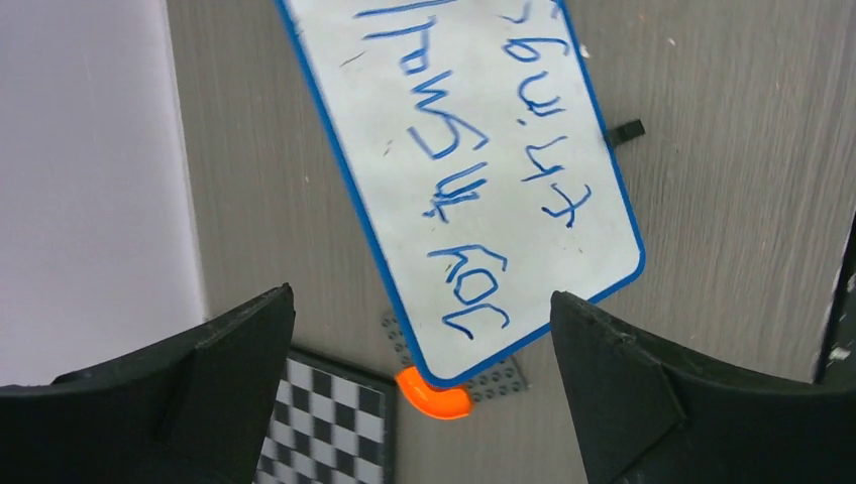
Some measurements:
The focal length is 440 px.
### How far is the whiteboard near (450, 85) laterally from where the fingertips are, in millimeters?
18mm right

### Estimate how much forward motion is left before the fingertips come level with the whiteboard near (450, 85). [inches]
around 7.3in

